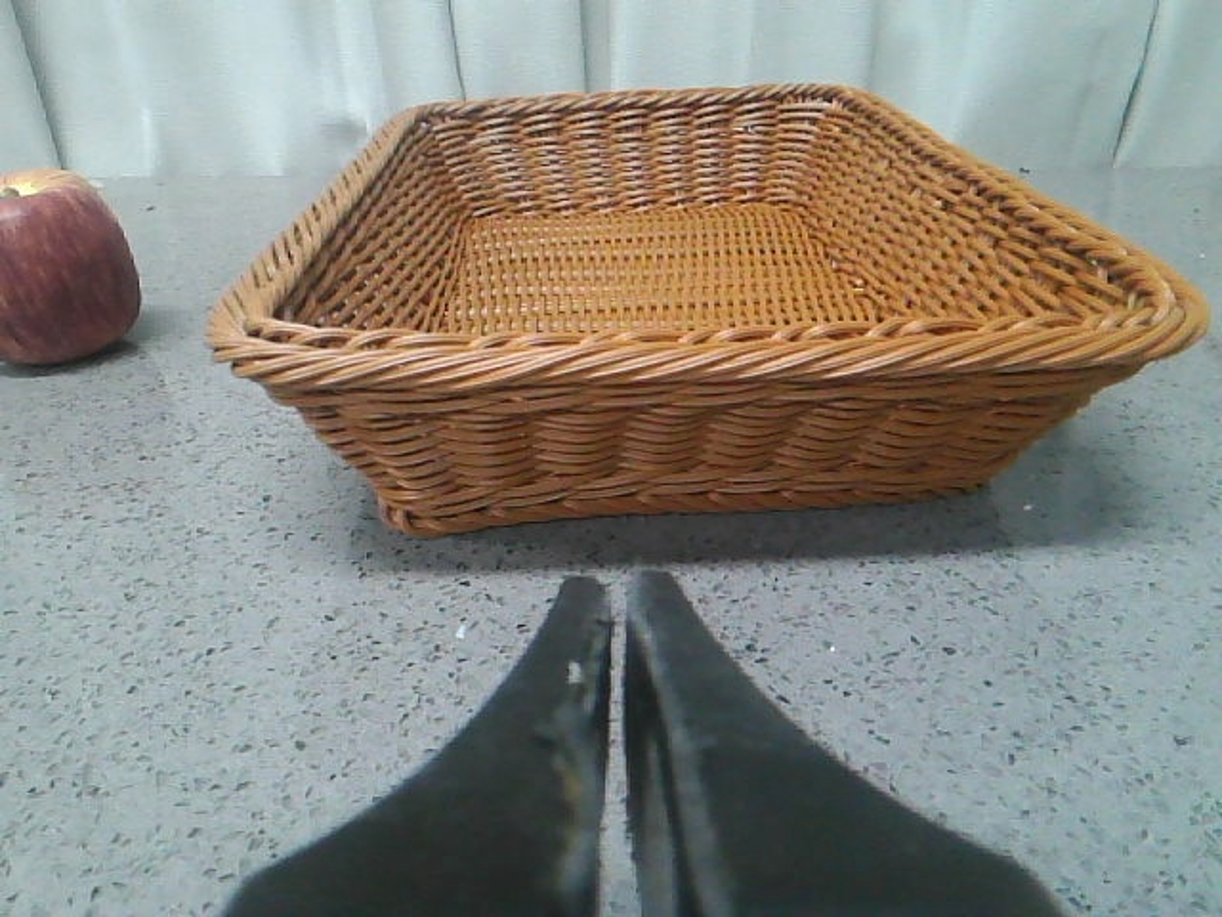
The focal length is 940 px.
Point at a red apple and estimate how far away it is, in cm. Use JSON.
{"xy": [62, 264], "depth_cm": 34.3}
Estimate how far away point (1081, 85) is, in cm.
59.1
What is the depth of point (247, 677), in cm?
21.4
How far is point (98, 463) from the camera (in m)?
0.30
